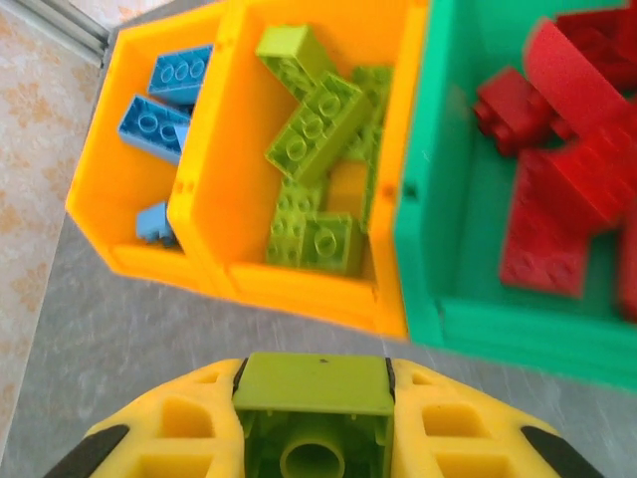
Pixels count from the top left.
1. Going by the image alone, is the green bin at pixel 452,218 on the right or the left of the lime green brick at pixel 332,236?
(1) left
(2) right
2
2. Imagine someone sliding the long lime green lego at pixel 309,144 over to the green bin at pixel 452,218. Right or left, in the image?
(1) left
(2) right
2
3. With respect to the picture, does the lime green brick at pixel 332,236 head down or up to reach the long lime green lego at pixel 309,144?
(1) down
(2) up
2
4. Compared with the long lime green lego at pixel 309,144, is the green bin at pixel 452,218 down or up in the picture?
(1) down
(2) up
1
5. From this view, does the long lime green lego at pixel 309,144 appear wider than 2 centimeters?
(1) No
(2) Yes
2
